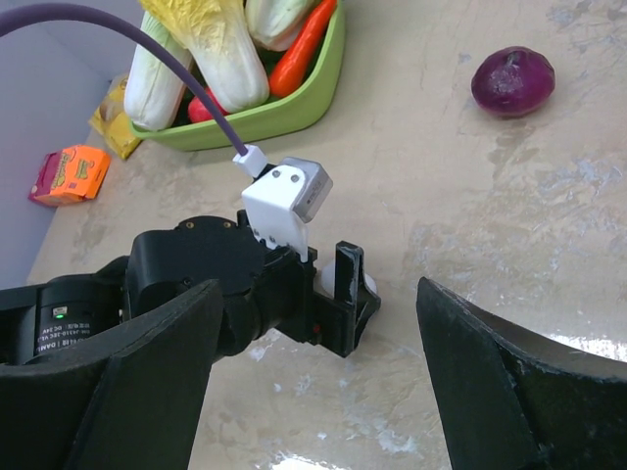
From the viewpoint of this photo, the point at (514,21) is 0.462 metres away.
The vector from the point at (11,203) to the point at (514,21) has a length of 0.894 metres.
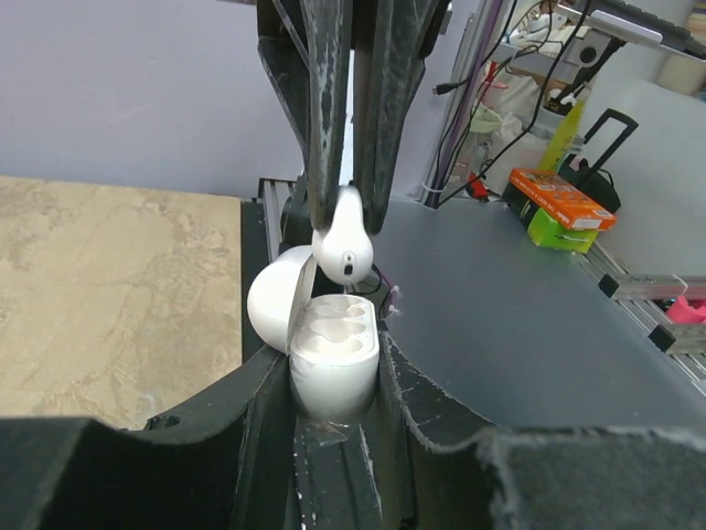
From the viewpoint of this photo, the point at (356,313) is 0.131 metres away.
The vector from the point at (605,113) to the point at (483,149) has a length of 1.482 metres.
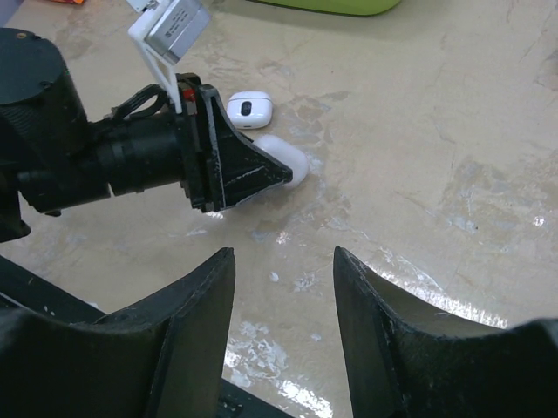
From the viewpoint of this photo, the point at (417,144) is 0.366 metres away.
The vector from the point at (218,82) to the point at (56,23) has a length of 0.316 metres.
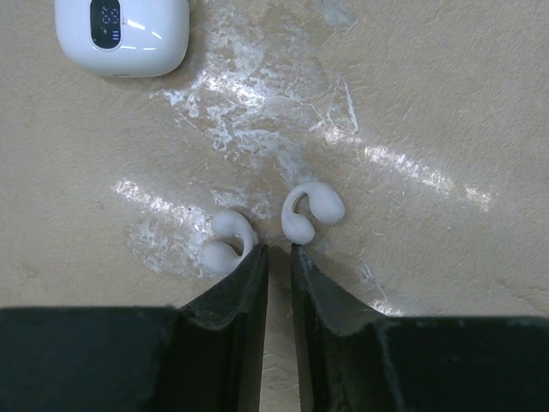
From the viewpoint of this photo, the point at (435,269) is 0.146 metres away.
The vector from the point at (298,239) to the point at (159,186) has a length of 0.069 metres.
